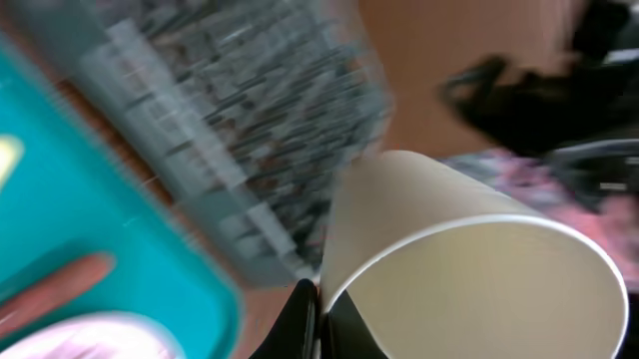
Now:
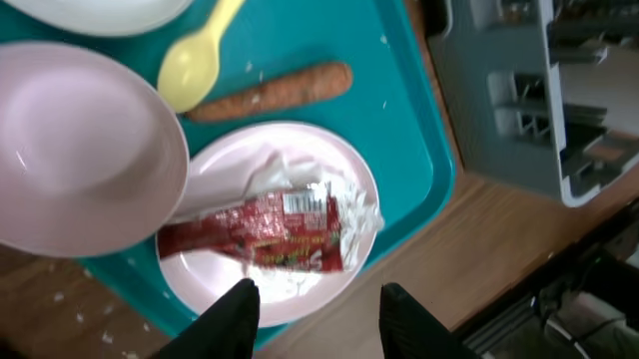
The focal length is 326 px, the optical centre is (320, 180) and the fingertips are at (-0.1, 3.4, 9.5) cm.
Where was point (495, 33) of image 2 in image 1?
[210, 196]
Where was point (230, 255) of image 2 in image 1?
out of view
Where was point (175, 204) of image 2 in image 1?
out of view
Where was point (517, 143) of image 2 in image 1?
[261, 258]
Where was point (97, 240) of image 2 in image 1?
out of view
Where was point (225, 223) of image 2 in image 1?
out of view
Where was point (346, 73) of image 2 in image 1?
[104, 259]
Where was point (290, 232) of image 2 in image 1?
out of view
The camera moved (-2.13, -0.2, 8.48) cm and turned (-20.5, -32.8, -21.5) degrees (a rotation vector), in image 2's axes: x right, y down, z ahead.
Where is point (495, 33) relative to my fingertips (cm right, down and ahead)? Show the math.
In image 1: (210, 196)
Lens distortion: small
Corrected for the turn = (210, 196) rotated by (20.5, 32.8, 21.5) degrees = (425, 69)
Disparity in x = 425 - 495 = -70 px
Pixels from centre = 425 - 320 = 105 px
Depth = (focal length × move right - pixels from centre × move ahead) / disparity = (326 × (-2.13) - 105 × 8.48) / (-70) = (-694.38 - 890.4) / (-70) = -1584.78 / (-70) = 22.6 cm
Right of the camera ≈ 12.3 cm
Down from the camera ≈ -10.4 cm
Offset = (right, down, depth) - fingertips = (12.3, -10.4, 22.6) - (-0.1, 3.4, 9.5) = (12.4, -13.8, 13.1) cm
If I closed now, would that point be between the fingertips? no
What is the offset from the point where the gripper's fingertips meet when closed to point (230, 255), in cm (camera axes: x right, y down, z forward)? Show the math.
In image 1: out of view, so can't triangulate
Depth ≈ 23.6 cm
Right of the camera = (x - centre x) × depth / focal length = (230 - 320) × 23.6 / 326 = -6.5 cm
Down from the camera = (y - centre y) × depth / focal length = (255 - 180) × 23.6 / 326 = 5.4 cm
Offset = (right, down, depth) - fingertips = (-6.5, 5.4, 23.6) - (-0.1, 3.4, 9.5) = (-6.4, 2.0, 14.1) cm
If I closed now, would that point be between the fingertips? no
